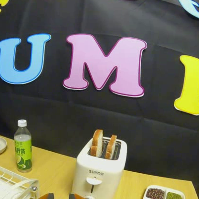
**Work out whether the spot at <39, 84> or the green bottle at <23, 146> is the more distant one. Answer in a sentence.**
Of the spot at <39, 84> and the green bottle at <23, 146>, the one farther from the camera is the spot at <39, 84>.

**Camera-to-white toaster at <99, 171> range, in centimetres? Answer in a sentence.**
The scene depth at the white toaster at <99, 171> is 31.6 cm.

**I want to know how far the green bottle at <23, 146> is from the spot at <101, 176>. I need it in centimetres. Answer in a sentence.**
A string stretched from the green bottle at <23, 146> to the spot at <101, 176> would measure 27.9 cm.

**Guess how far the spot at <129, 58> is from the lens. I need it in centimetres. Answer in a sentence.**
The spot at <129, 58> sits 63.4 cm from the camera.

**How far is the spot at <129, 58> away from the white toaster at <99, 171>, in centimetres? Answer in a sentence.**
The estimated distance from the white toaster at <99, 171> to the spot at <129, 58> is 51.3 cm.

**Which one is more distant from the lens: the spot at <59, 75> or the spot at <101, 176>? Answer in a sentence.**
Of the spot at <59, 75> and the spot at <101, 176>, the one farther from the camera is the spot at <59, 75>.

